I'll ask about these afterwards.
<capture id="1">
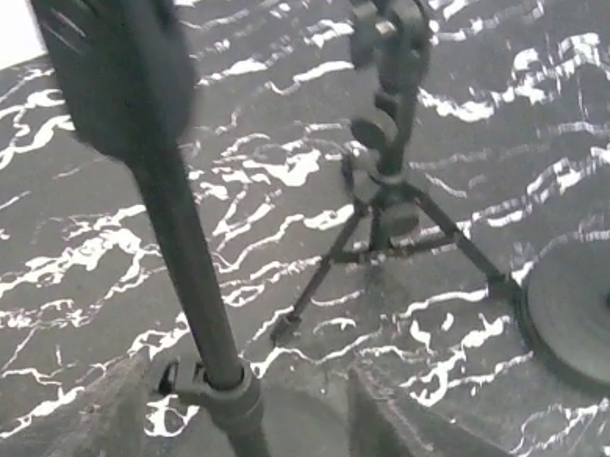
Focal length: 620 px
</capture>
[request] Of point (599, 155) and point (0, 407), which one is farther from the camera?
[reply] That's point (599, 155).
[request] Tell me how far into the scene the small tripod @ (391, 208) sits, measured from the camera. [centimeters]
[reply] Approximately 34.7 cm.
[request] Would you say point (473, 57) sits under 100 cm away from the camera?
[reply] yes
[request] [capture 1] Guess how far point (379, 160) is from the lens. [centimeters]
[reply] The camera is 34.0 cm from point (379, 160).
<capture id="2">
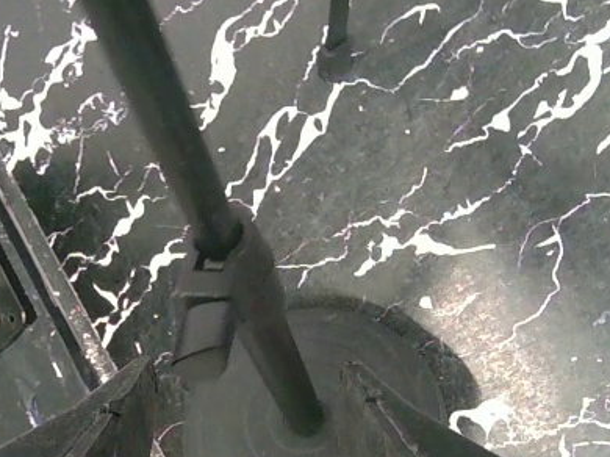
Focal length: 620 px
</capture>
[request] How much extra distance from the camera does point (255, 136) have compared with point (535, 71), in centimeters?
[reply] The gap is 6.1 cm.
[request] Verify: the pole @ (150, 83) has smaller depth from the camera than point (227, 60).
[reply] yes
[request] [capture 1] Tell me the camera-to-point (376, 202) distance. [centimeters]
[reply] Approximately 34.8 cm.
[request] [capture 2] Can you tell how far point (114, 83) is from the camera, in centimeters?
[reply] Approximately 35.7 cm.
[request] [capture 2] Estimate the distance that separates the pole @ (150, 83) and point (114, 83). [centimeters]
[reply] I get 26.4 cm.
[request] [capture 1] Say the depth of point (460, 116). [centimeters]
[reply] About 50.7 cm.
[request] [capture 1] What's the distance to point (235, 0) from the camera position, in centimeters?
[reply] Close to 60.3 cm.
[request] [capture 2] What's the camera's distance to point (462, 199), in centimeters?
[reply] I'd say 27.2 cm.
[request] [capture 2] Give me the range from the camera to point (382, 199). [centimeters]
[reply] About 28.8 cm.
